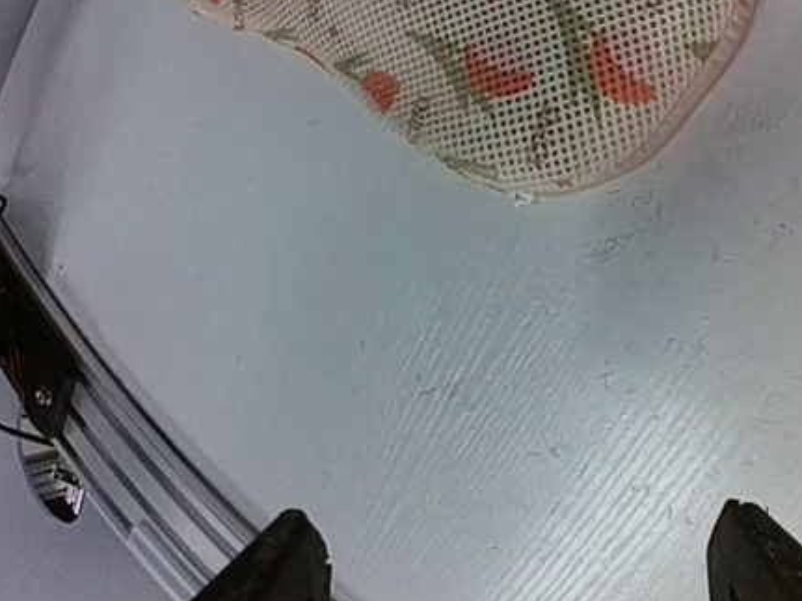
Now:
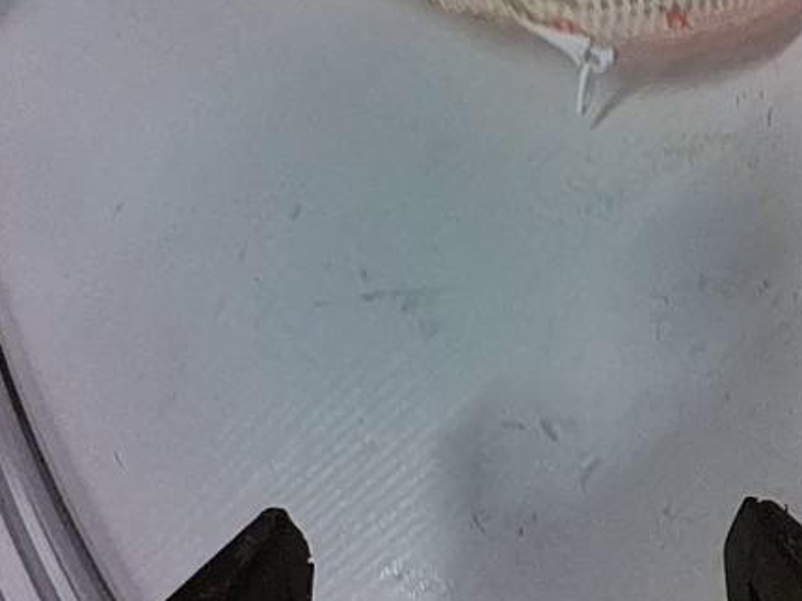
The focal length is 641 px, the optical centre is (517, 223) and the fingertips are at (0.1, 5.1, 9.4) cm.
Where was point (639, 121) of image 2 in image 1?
[565, 235]
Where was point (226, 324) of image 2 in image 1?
[343, 423]
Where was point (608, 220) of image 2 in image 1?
[558, 315]
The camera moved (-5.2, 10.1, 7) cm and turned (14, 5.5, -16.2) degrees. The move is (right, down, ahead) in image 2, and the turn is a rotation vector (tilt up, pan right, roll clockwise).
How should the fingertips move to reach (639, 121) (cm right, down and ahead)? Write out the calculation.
In image 1: (565, 235)
Lens distortion: small
With the camera's turn undone = (565, 235) rotated by (-14, -5.5, 16.2) degrees = (476, 398)
Disparity in y = 398 − 121 = 277 px
Pixels from centre = 398 − 223 = 175 px
Depth = (focal length × move down − pixels from centre × move ahead) / disparity = (641 × 10.1 − 175 × 7) / 277 = (6474.1 − 1225) / 277 = 5249.1 / 277 = 18.9 cm
Right of the camera = (x − centre x) × depth / focal length = (639 − 517) × 18.9 / 641 = 3.6 cm
Down from the camera = (y − centre y) × depth / focal length = (121 − 223) × 18.9 / 641 = -3.0 cm
Offset = (right, down, depth) − fingertips = (3.6, -3.0, 18.9) − (0.1, 5.1, 9.4) = (3.5, -8.1, 9.5) cm
Between the fingers? no
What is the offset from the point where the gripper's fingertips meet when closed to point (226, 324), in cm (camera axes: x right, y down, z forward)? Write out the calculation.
In image 1: (343, 423)
Lens distortion: significant, but it mostly cancels in the depth
With the camera's turn undone = (343, 423) rotated by (-14, -5.5, 16.2) degrees = (171, 545)
Disparity in y = 545 − 324 = 221 px
Pixels from centre = 545 − 223 = 322 px
Depth = (focal length × move down − pixels from centre × move ahead) / disparity = (641 × 10.1 − 322 × 7) / 221 = (6474.1 − 2254) / 221 = 4220.1 / 221 = 19.1 cm
Right of the camera ≈ -9.4 cm
Down from the camera ≈ 3.3 cm
Offset = (right, down, depth) − fingertips = (-9.4, 3.3, 19.1) − (0.1, 5.1, 9.4) = (-9.5, -1.8, 9.7) cm
Between the fingers? no
